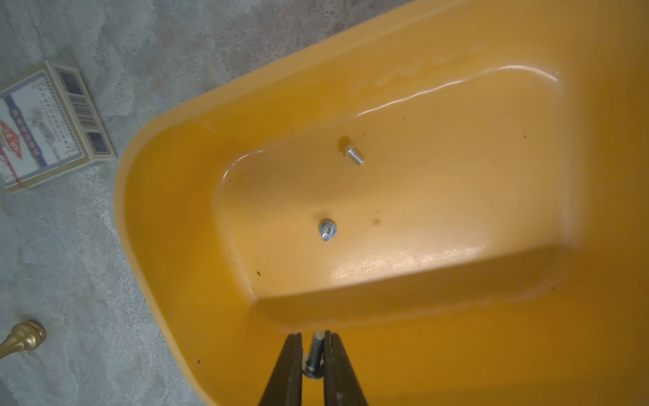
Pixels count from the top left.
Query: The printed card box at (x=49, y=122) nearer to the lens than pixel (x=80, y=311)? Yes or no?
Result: Yes
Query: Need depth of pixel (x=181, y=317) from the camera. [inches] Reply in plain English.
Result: Pixel (x=181, y=317) appears at a camera distance of 4.9 inches.
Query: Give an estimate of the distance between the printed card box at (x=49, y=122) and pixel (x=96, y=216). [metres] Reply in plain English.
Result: Measured point to point, the printed card box at (x=49, y=122) and pixel (x=96, y=216) are 0.069 metres apart.
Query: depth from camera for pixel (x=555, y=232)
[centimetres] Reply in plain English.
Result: In camera coordinates, pixel (x=555, y=232) has a depth of 13.5 centimetres.
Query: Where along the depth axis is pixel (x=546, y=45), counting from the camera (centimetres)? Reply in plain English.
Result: The z-distance from the camera to pixel (x=546, y=45) is 11.1 centimetres.
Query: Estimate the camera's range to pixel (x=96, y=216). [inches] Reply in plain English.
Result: The camera is separated from pixel (x=96, y=216) by 7.4 inches.
